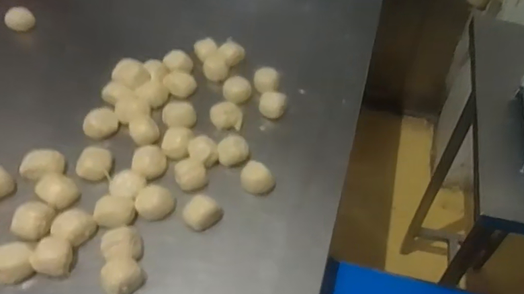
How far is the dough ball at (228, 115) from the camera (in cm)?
87.6
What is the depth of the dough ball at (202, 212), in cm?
72.2
